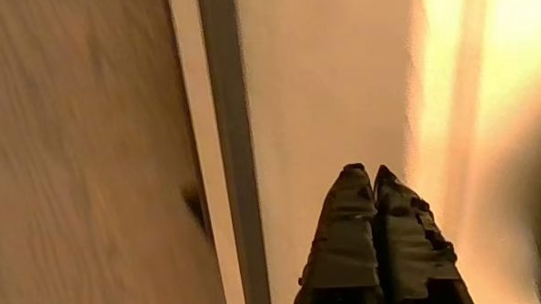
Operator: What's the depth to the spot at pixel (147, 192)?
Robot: 624mm
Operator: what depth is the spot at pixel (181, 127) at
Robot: 607mm
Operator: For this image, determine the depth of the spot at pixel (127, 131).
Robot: 586mm
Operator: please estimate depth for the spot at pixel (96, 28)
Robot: 535mm
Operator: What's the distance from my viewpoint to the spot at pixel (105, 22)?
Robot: 536mm
